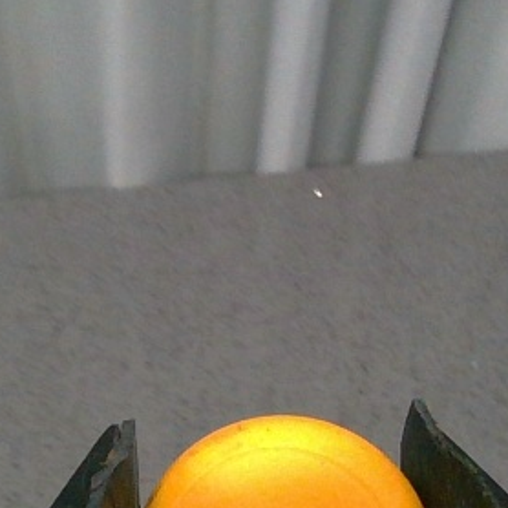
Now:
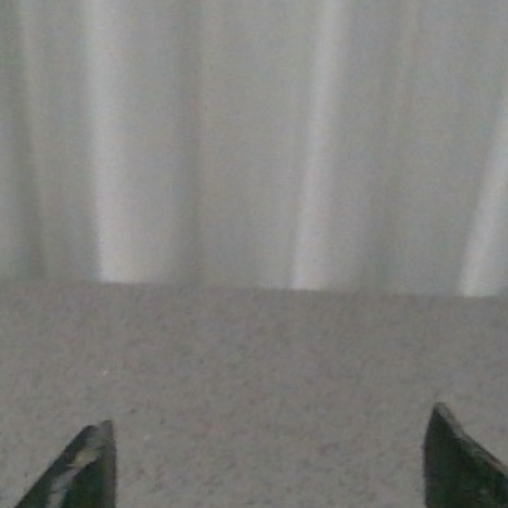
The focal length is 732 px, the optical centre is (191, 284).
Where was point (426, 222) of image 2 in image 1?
[56, 115]
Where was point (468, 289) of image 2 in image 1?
[117, 187]
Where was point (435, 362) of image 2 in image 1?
[63, 290]
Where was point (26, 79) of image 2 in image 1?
out of view
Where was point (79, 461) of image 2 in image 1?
on the gripper
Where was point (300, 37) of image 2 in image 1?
out of view
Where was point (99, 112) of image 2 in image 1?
out of view
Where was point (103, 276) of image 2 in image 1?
out of view
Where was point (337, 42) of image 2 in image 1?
out of view
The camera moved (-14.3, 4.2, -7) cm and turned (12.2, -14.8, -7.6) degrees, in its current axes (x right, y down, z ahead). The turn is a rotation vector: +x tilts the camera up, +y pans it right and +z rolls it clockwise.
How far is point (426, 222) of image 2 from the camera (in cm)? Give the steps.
Match in image 1: (56, 115)
Lens distortion: small
With the camera's turn undone = (56, 115) rotated by (-12.2, 14.8, 7.6) degrees = (260, 272)
Shift in x = 260 - 426 = -166 px
Pixels from centre = 260 - 191 = 69 px
Depth = (focal length * move right - pixels from centre * move ahead) / shift = (732 * (-14.3) - 69 * (-7)) / (-166) = (-10467.6 - (-483)) / (-166) = -9984.6 / (-166) = 60.1 cm
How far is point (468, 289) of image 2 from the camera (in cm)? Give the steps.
Match in image 1: (117, 187)
Lens distortion: small
With the camera's turn undone = (117, 187) rotated by (-12.2, 14.8, 7.6) degrees = (310, 348)
Shift in x = 310 - 468 = -158 px
Pixels from centre = 310 - 191 = 119 px
Depth = (focal length * move right - pixels from centre * move ahead) / shift = (732 * (-14.3) - 119 * (-7)) / (-158) = (-10467.6 - (-833)) / (-158) = -9634.6 / (-158) = 61.0 cm
